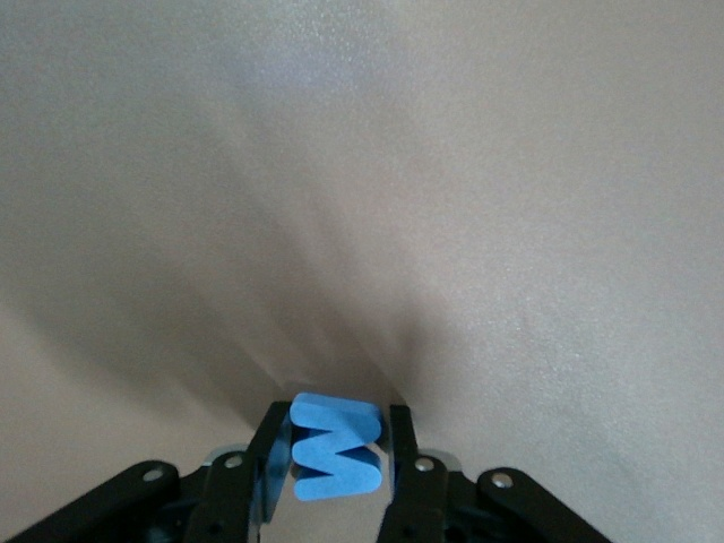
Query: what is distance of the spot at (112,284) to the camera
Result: 149 mm
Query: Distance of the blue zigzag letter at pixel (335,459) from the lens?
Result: 147 mm
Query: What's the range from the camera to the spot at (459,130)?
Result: 134 mm
